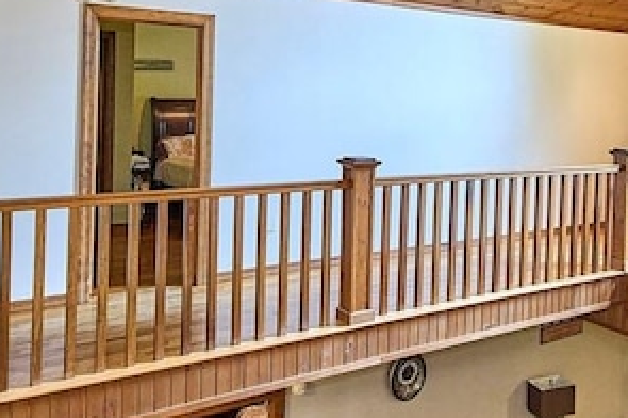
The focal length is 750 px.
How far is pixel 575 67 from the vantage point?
719 centimetres

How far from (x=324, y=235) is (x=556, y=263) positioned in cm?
214

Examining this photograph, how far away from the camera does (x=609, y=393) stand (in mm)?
7388

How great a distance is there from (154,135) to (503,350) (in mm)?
4583

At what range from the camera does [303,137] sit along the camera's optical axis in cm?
576

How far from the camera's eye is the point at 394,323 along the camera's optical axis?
4455 mm

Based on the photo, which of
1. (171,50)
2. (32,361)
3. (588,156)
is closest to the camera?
(32,361)

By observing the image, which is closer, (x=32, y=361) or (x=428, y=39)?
(x=32, y=361)

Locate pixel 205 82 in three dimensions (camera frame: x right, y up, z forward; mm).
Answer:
(-732, 884, 5324)

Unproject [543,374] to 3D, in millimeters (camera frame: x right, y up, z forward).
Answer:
(2156, -1546, 6809)

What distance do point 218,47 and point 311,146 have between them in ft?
3.36

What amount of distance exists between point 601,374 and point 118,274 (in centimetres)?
472

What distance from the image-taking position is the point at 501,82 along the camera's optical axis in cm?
673

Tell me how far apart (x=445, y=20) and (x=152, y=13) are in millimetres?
2535

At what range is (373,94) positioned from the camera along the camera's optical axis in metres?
6.04

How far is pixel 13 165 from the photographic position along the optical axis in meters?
4.81

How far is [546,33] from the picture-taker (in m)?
6.93

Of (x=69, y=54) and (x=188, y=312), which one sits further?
(x=69, y=54)

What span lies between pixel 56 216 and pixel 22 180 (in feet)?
0.95

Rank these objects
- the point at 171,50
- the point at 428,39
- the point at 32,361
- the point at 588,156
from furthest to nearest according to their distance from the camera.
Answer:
the point at 171,50, the point at 588,156, the point at 428,39, the point at 32,361

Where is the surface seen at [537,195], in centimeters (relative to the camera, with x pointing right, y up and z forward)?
(156, 10, 504)

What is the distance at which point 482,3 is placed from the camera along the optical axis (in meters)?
6.31

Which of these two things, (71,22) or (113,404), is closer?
(113,404)
